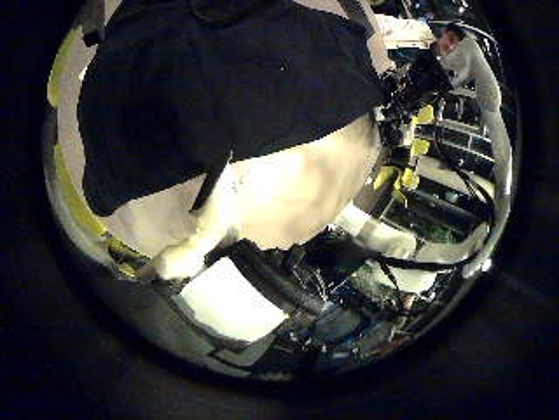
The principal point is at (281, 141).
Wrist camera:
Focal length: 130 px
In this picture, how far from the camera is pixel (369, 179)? roughly 79.6 in
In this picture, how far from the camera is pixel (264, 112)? roughly 6.1 in
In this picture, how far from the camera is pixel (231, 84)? roughly 5.1 in
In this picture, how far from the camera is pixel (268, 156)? roughly 7.8 in
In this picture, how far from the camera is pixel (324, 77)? roughly 7.5 in
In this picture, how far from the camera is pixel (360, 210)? roughly 15.8 in
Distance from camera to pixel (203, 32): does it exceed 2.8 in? yep
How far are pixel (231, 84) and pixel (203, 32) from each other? roughly 2.8 in
